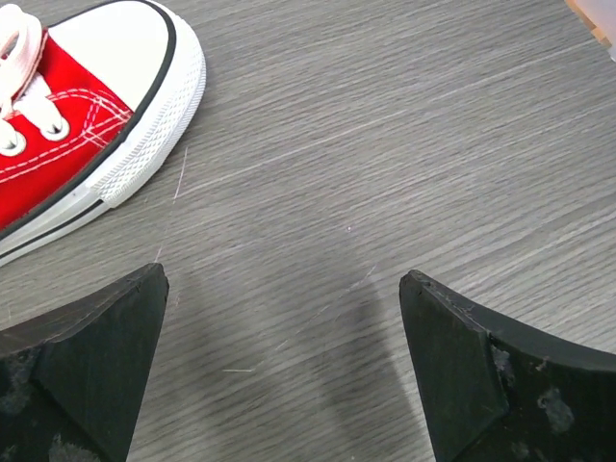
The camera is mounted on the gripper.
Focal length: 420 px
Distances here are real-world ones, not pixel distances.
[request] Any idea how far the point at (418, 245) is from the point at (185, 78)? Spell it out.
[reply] five inches
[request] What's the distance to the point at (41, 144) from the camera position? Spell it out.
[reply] six inches
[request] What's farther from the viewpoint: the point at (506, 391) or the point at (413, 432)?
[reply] the point at (413, 432)
